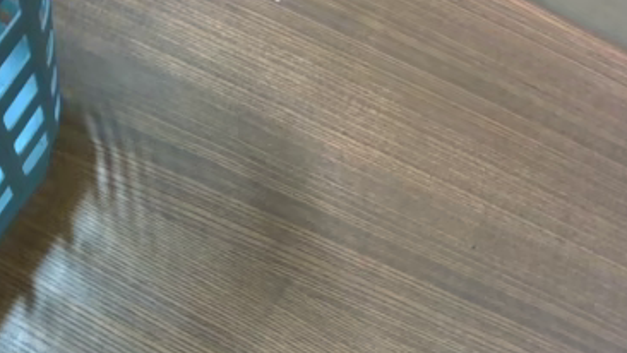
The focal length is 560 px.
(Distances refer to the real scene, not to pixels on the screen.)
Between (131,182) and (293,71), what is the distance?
0.422 feet

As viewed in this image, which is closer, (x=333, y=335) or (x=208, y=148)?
(x=333, y=335)

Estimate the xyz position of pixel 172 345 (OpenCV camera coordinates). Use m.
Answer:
(-0.073, 0.087, 0.277)

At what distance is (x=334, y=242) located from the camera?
0.32 metres

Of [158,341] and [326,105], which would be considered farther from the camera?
[326,105]

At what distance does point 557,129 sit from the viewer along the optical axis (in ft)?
1.30

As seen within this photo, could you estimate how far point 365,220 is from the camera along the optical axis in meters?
0.33

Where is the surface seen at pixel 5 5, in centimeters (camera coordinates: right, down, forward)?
(-10.6, -5.9, 18.8)

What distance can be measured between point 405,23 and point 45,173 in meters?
0.26

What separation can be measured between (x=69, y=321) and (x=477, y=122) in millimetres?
281

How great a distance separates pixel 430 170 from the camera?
359 mm

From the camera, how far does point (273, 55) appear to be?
1.214ft

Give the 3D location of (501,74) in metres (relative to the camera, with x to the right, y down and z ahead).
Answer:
(0.129, -0.070, 0.405)

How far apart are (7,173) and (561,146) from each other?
33.8 centimetres

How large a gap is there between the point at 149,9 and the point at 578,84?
30.1 centimetres

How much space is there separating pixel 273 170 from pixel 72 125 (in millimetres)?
120

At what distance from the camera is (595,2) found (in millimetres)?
428

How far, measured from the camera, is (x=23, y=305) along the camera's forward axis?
10.56 inches

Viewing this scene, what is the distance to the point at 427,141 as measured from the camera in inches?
14.49

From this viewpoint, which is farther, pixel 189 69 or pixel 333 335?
pixel 189 69

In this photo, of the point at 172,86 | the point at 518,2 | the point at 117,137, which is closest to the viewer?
the point at 117,137

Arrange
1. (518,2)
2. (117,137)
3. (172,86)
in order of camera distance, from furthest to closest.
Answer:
(518,2) → (172,86) → (117,137)

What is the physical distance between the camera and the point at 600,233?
367 mm
